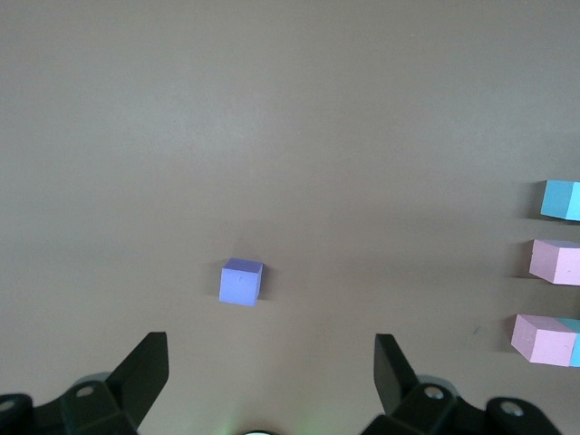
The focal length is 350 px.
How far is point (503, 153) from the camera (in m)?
0.581
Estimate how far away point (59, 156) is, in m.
0.624
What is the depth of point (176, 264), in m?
0.646
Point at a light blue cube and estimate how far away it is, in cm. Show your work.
Location: (240, 274)
Edge pixels: (237, 303), (244, 259)
Size in the image = √((244 - 237)² + (303 - 259)²) = 45 px
Real size ≈ 7.8 cm
Distance = focal length · real size / size in the image = 350 · 7.8 / 45 = 60.7 cm
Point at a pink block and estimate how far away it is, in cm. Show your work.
Location: (540, 337)
Edge pixels: (540, 363), (546, 317)
Size in the image = √((546 - 540)² + (363 - 317)²) = 46 px
Real size ≈ 8.0 cm
Distance = focal length · real size / size in the image = 350 · 8.0 / 46 = 60.9 cm
